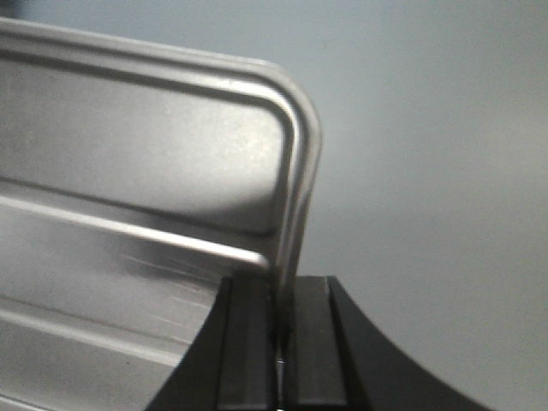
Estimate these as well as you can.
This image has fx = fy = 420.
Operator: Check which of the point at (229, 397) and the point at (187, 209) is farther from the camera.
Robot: That's the point at (187, 209).
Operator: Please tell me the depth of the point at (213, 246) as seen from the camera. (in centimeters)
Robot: Looks like 12.2 cm.
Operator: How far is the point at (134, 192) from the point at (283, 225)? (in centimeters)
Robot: Best guess: 4.5 cm.
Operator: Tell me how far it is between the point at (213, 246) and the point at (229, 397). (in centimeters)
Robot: They're about 5.4 cm apart.
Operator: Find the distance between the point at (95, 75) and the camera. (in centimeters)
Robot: That's 11.9 cm.
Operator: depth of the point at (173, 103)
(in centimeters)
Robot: That's 11.9 cm.
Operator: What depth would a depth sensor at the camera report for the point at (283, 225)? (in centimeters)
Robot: It's roughly 11.9 cm from the lens.
